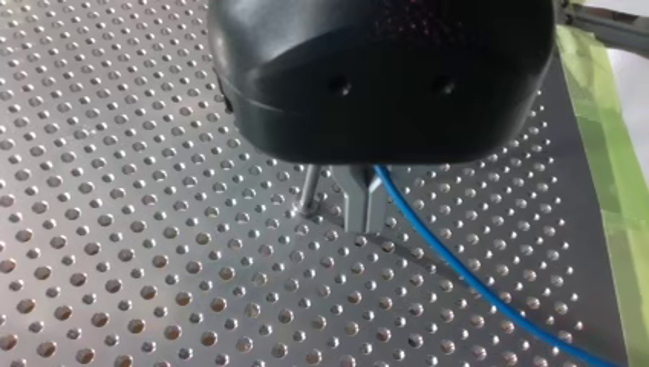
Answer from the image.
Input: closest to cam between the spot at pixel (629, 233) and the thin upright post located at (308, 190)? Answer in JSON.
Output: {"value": "thin upright post located at (308, 190)"}
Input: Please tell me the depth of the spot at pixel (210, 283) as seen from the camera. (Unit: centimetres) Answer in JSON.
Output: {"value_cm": 28.1}
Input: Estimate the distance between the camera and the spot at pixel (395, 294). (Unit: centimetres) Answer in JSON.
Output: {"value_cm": 29.7}
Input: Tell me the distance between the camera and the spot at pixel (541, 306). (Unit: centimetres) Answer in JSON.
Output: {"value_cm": 31.0}
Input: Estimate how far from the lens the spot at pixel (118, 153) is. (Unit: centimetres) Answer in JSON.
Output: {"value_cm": 32.0}
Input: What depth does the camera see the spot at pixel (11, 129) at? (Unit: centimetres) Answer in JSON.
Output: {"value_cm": 31.3}
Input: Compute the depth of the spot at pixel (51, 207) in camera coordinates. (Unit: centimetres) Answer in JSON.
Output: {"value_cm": 28.8}
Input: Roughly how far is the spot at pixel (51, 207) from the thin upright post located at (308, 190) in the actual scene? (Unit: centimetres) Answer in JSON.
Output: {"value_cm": 15.9}
